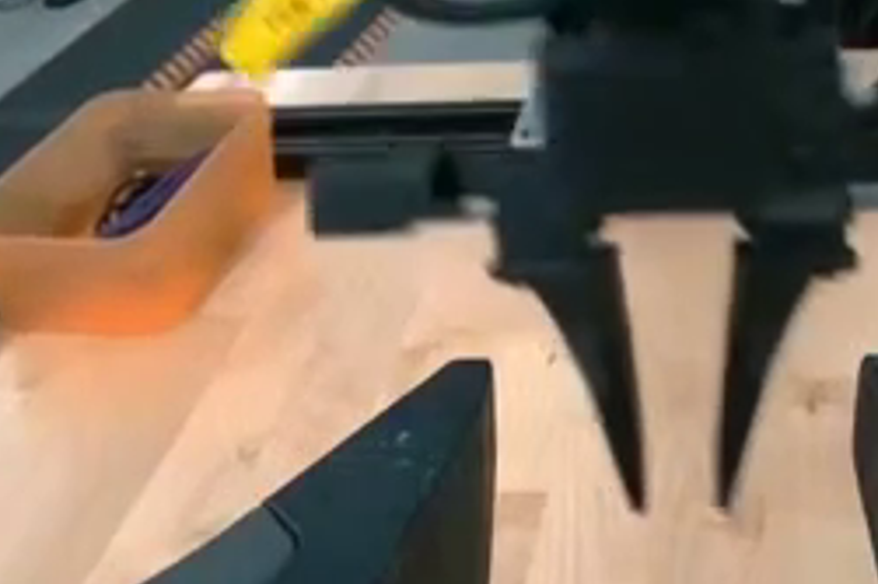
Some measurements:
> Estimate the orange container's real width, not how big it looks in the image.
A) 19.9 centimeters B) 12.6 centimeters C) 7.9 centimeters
A)
